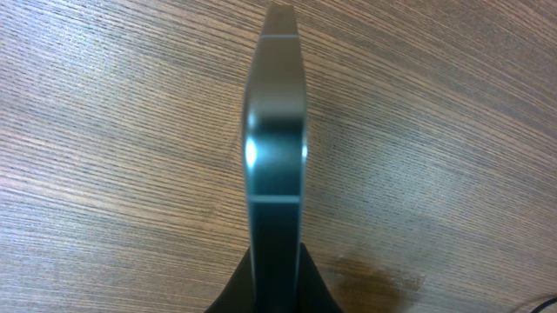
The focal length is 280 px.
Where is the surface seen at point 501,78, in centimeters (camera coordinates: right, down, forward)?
(15.7, -5.6, 19.7)

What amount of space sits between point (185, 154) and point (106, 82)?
5.8 cm

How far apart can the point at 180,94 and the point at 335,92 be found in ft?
0.308

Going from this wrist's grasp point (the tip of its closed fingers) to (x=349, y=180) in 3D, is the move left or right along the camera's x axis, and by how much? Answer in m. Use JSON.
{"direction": "right", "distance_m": 0.050}

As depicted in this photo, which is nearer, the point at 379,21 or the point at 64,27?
the point at 64,27

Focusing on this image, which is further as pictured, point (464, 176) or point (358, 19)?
point (464, 176)

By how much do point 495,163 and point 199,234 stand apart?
0.228m

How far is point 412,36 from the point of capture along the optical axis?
0.177 metres

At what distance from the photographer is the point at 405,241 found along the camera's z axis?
0.222 m

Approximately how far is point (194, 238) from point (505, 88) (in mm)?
243

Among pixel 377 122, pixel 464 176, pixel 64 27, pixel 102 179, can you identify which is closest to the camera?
pixel 64 27

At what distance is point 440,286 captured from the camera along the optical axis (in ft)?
0.800

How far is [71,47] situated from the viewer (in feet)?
0.479

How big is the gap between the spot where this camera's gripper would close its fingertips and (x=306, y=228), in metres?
0.110

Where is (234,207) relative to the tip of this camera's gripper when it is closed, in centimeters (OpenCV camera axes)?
(-2.9, 0.0, 9.2)

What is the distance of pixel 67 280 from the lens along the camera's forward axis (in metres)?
0.180

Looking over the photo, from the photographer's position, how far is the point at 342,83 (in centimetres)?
17.8

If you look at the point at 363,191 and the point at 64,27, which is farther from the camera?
the point at 363,191

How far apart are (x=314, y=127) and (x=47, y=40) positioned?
0.500ft

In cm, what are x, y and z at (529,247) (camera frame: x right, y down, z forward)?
(22.5, 8.1, 25.1)

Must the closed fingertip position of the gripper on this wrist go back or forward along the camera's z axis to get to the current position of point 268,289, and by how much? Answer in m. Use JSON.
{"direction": "back", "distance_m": 0.034}

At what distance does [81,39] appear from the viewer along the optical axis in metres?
0.146

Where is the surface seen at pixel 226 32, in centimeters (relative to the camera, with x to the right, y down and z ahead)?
(-2.9, -7.0, 15.7)

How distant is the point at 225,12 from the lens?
15.5 centimetres

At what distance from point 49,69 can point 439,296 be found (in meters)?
0.328

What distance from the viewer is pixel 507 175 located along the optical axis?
22.3 cm

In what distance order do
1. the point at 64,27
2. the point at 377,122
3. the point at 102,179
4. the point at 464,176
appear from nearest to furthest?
1. the point at 64,27
2. the point at 102,179
3. the point at 377,122
4. the point at 464,176
